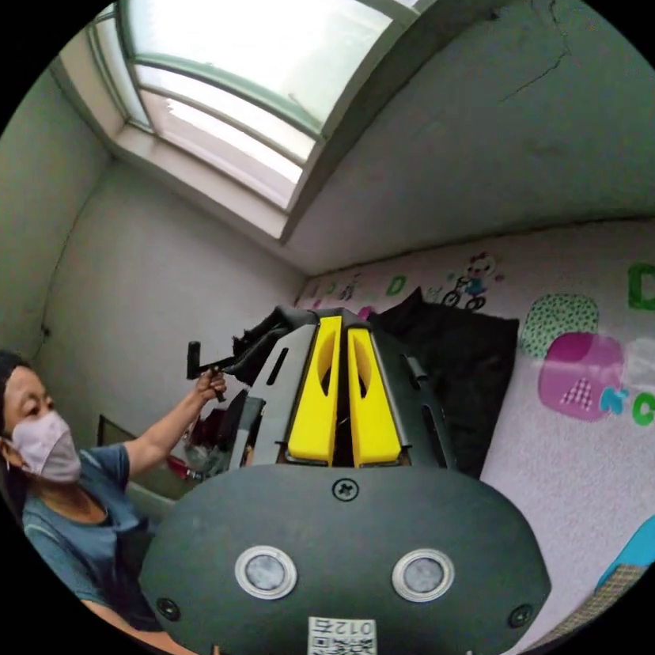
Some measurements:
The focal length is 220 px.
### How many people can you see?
Just one

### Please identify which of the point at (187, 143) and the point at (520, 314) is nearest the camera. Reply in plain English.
Looks like the point at (520, 314).

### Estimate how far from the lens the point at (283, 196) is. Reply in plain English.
125.6 centimetres, roughly.

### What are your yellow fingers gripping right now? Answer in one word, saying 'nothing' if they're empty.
Nothing

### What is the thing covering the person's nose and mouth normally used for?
Filtering the air they breathe

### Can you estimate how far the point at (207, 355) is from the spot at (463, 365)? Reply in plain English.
Approximately 193.2 centimetres.

